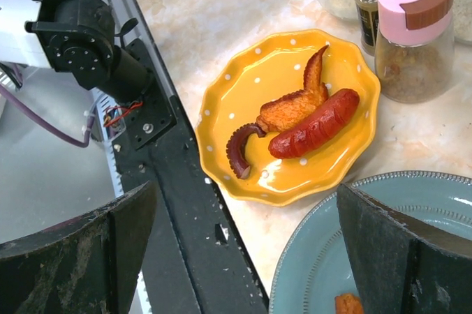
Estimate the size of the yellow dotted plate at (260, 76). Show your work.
Physical size ≈ 19.0 cm
Edge pixels: (228, 192), (348, 42)
Apparent size = √((348 - 228)² + (192 - 42)²) = 192 px
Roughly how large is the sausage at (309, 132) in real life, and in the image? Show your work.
Physical size ≈ 9.1 cm
Edge pixels: (276, 157), (359, 97)
Apparent size = √((359 - 276)² + (157 - 97)²) = 102 px
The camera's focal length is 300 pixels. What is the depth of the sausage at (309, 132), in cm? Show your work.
Distance = focal length × physical size / apparent size = 300 × 9.1 / 102 = 26.8 cm
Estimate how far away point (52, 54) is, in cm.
32.5
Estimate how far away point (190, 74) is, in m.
0.417
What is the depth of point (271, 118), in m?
0.298
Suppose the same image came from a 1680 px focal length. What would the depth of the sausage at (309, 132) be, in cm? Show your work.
Distance = focal length × physical size / apparent size = 1680 × 9.1 / 102 = 149.9 cm
